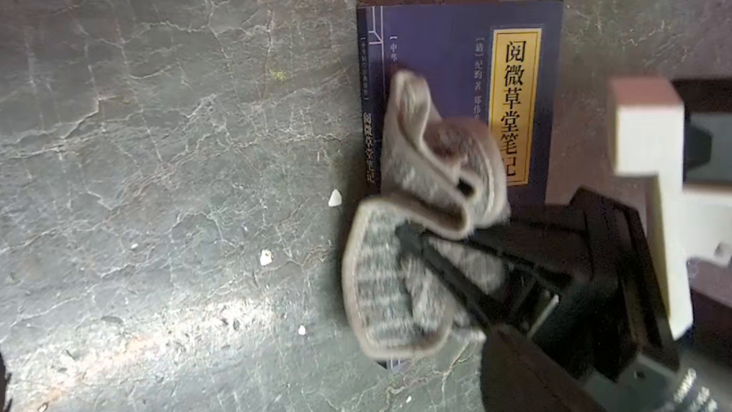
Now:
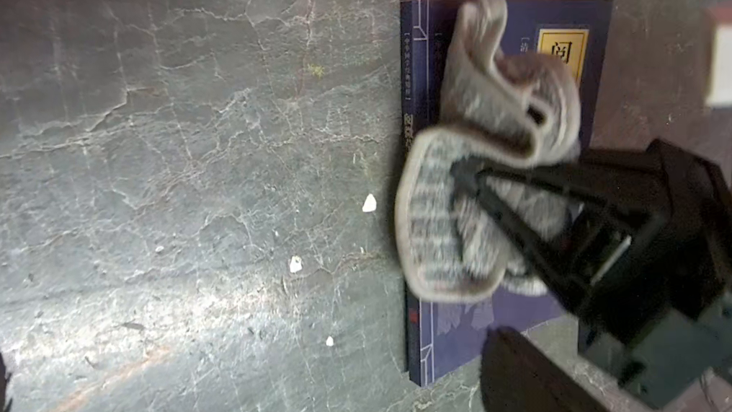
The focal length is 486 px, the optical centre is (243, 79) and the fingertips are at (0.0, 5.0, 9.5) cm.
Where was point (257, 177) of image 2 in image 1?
[225, 177]
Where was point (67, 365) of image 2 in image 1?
[49, 358]
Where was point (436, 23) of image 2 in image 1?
[390, 29]
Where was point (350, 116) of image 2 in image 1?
[312, 117]
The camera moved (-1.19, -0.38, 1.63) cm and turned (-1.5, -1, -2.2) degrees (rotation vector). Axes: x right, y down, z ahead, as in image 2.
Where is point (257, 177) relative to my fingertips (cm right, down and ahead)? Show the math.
In image 1: (225, 177)
Lens distortion: small
Without the rotation = (225, 177) rotated by (1.5, 1, 2.2) degrees = (230, 163)
Shift in x = 230 - 257 = -27 px
Pixels from centre = 230 - 243 = -13 px
Depth = (focal length × move right - pixels from centre × move ahead) / shift = (486 × (-1.19) - (-13) × 1.63) / (-27) = (-578.34 - (-21.19)) / (-27) = -557.15 / (-27) = 20.6 cm
Right of the camera ≈ 0.6 cm
Down from the camera ≈ 3.9 cm
From the fingertips = (right, down, depth) - fingertips = (0.6, 3.9, 20.6) - (0.0, 5.0, 9.5) = (0.6, -1.1, 11.1) cm
Is that point where the fingertips would close? no
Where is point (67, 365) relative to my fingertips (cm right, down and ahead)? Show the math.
In image 1: (49, 358)
Lens distortion: small
Without the rotation = (49, 358) rotated by (1.5, 1, 2.2) degrees = (51, 332)
Shift in y = 332 - 365 = -33 px
Pixels from centre = 332 - 79 = 253 px
Depth = (focal length × move down - pixels from centre × move ahead) / shift = (486 × (-0.38) - 253 × 1.63) / (-33) = (-184.68 - 412.39) / (-33) = -597.07 / (-33) = 18.1 cm
Right of the camera ≈ -6.6 cm
Down from the camera ≈ 10.0 cm
From the fingertips = (right, down, depth) - fingertips = (-6.6, 10.0, 18.1) - (0.0, 5.0, 9.5) = (-6.6, 5.0, 8.6) cm
Is that point where the fingertips would close? no
